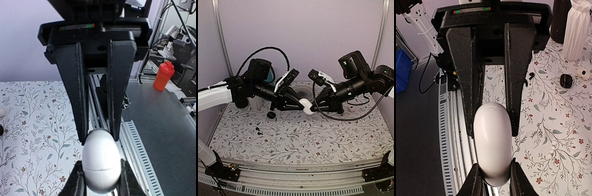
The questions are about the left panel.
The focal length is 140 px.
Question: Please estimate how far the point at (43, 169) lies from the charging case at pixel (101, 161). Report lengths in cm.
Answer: About 36.9 centimeters, straight-line.

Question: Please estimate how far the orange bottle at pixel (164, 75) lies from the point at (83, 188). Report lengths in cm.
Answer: About 75.1 centimeters, straight-line.

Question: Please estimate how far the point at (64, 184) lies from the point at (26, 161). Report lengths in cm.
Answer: About 38.7 centimeters, straight-line.

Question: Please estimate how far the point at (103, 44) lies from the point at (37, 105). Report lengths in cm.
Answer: About 50.8 centimeters, straight-line.

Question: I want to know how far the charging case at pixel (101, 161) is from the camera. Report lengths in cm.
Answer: About 7.3 centimeters from the camera.

